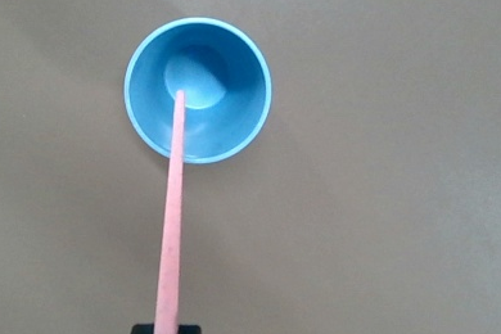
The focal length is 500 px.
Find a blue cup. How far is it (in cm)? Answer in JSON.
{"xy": [203, 57], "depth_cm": 34.3}
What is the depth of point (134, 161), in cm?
38.2
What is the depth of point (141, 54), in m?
0.27
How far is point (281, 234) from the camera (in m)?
0.40
